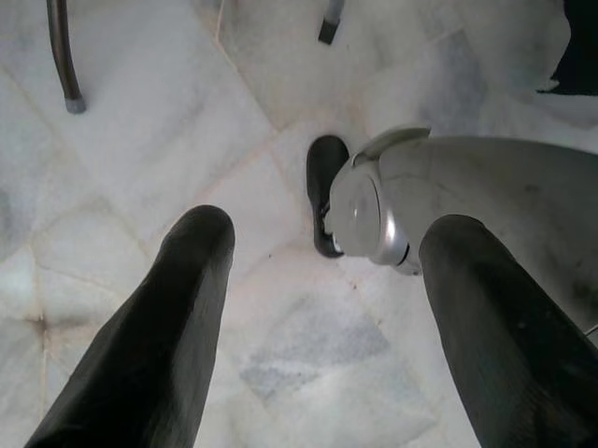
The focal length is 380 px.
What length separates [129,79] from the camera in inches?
21.23

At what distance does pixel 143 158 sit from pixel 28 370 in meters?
0.398

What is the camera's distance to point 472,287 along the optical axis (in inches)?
3.02

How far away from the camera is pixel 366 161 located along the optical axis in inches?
12.14

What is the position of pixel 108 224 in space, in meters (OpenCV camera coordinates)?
(-0.298, -0.002, 0.574)

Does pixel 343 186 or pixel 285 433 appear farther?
pixel 285 433

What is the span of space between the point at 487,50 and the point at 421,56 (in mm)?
99

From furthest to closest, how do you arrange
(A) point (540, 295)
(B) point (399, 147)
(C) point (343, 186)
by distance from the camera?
1. (C) point (343, 186)
2. (B) point (399, 147)
3. (A) point (540, 295)

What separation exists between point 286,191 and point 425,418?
17.69 inches

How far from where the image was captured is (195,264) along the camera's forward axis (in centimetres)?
7.5

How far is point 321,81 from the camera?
21.84 inches

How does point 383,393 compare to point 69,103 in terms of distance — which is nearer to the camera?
point 69,103

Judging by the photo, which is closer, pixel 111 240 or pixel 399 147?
pixel 399 147

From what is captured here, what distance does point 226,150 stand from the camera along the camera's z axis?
22.17 inches

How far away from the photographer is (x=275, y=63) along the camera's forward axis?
1.796 feet

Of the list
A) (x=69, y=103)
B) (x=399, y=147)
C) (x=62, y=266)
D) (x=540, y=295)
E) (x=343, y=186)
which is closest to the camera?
(x=540, y=295)

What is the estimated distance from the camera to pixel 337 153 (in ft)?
1.817

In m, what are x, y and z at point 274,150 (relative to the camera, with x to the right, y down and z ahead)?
(-0.043, -0.113, 0.567)

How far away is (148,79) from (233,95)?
125mm

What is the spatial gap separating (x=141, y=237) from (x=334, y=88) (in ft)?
1.219

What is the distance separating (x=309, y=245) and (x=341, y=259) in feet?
0.182

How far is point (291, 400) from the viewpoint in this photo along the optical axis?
62.5 centimetres

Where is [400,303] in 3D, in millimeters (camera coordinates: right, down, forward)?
(157, 126, 605)
